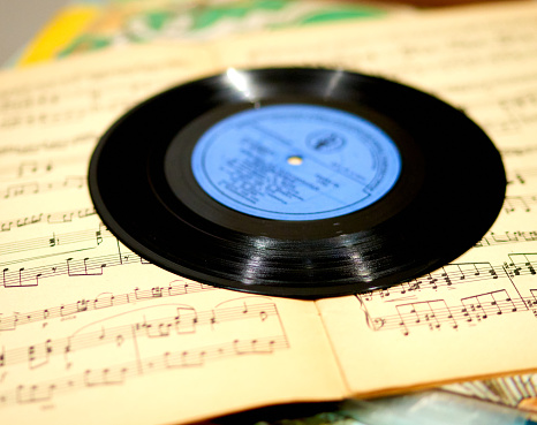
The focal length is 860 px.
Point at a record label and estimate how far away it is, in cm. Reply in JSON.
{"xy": [295, 161], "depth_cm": 37.3}
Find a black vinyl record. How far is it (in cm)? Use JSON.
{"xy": [296, 182], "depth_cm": 36.0}
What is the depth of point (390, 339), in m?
0.301
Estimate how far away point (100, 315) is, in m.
0.307
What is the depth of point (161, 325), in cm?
30.4
